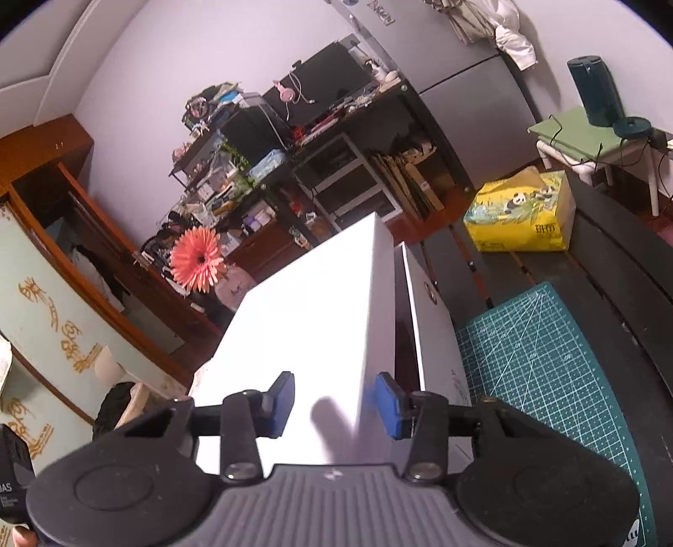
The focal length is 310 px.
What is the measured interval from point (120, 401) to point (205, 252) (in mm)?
1313

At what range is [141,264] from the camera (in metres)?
2.035

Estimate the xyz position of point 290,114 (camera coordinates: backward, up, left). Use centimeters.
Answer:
(-168.7, 119.7, 27.6)

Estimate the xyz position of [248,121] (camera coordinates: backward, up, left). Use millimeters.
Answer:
(-1481, 1024, 477)

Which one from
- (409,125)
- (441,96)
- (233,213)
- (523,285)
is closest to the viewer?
(523,285)

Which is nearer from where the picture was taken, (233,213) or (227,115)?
(227,115)

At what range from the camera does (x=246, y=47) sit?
1.476m

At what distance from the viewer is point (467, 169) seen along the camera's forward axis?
1.405 m

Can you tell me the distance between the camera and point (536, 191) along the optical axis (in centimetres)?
29.8

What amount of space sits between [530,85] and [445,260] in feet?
4.579

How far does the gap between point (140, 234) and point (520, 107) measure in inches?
120.66

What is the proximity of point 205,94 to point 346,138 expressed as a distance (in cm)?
102.7

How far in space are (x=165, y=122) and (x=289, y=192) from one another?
118.9 centimetres

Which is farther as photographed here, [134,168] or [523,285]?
[134,168]

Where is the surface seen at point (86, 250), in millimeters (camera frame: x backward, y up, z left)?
(-2515, 588, 2631)

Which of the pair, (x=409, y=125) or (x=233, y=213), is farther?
(x=233, y=213)

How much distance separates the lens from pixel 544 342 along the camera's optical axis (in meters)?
0.248

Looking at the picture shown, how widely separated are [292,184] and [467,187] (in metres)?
1.090

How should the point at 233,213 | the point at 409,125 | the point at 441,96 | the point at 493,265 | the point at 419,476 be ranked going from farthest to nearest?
the point at 233,213 > the point at 409,125 > the point at 441,96 > the point at 493,265 > the point at 419,476

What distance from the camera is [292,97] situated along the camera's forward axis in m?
1.606

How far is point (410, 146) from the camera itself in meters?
1.677

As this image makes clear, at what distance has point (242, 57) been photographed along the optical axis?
1.520 meters

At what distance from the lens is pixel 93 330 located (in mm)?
1600
